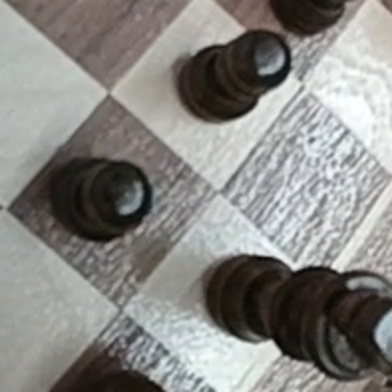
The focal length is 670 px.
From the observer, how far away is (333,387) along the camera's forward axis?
14.2 cm

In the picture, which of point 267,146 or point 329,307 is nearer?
point 329,307

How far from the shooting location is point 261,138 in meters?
0.14

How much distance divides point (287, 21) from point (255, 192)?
3.7cm

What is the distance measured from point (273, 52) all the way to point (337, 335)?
4.8 cm

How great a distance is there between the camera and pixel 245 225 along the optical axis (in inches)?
5.39

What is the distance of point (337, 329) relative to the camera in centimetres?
9.1

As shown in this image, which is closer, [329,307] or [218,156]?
[329,307]

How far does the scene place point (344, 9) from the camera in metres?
0.13

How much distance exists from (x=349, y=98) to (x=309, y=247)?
0.03m

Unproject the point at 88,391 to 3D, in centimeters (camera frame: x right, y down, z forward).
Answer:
(-2.0, 3.8, 12.5)

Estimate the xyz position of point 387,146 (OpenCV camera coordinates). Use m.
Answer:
(0.044, -0.011, 0.149)

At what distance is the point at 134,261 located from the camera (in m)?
0.13

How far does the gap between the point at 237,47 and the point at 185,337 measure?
2.26 inches

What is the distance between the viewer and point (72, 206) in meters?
0.12

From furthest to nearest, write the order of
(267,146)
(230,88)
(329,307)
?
(267,146), (230,88), (329,307)

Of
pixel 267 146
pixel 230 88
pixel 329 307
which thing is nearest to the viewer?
pixel 329 307

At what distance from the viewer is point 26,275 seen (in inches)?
4.83

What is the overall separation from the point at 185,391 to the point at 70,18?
3.06 inches

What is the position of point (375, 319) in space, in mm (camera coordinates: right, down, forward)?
(24, 16, 86)

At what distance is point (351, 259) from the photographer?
0.473ft

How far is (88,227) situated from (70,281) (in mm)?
14

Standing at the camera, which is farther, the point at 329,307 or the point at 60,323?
the point at 60,323
